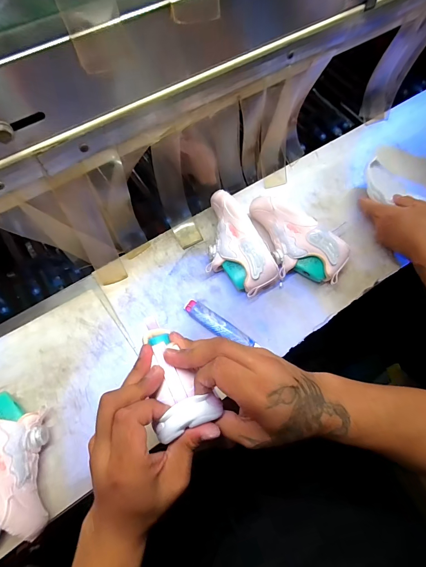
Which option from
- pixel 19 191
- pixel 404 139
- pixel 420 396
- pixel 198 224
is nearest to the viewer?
pixel 420 396

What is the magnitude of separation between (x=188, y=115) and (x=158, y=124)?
0.144 feet

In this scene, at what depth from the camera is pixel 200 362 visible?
0.280 metres

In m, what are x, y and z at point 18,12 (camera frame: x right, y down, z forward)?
(-0.179, -0.248, 0.293)

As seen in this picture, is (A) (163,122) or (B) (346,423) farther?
(A) (163,122)

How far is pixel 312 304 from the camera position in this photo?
518mm

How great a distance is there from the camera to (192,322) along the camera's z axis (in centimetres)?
51.1

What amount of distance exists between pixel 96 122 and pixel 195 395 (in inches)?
12.20

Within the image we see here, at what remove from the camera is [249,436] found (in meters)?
0.285

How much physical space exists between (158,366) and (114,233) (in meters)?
0.295

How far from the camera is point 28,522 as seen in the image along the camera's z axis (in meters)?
0.360

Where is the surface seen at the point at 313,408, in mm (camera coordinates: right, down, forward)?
(91, 113, 279)

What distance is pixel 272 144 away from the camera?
0.584 m

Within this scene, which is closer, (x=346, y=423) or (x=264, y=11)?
(x=346, y=423)

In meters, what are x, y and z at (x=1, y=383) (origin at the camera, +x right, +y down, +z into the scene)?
(-0.314, 0.149, 0.465)

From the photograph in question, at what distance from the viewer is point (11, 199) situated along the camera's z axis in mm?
360

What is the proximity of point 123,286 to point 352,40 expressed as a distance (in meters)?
0.529

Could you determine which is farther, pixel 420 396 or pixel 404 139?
pixel 404 139

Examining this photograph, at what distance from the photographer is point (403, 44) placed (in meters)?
0.567

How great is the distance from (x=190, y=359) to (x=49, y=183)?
26.8 centimetres

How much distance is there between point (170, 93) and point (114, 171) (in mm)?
122

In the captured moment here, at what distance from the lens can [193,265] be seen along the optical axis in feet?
1.799

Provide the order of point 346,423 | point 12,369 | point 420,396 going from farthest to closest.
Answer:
point 12,369, point 420,396, point 346,423
